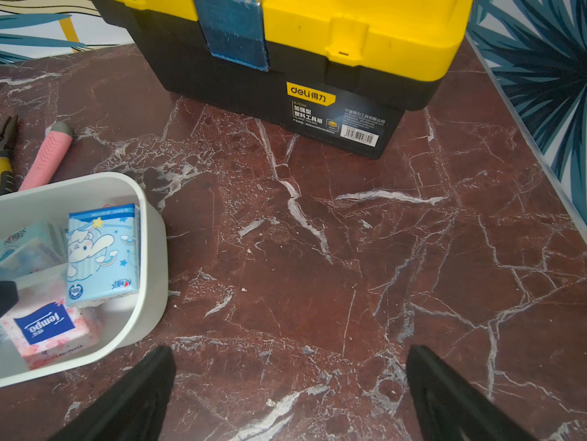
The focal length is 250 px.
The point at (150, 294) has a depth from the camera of 216 mm.
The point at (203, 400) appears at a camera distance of 235 mm.
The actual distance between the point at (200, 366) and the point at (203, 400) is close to 27 mm.
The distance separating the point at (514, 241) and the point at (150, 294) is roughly 376 mm.
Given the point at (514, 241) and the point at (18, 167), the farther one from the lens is the point at (18, 167).
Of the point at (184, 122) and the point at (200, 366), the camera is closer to the point at (200, 366).
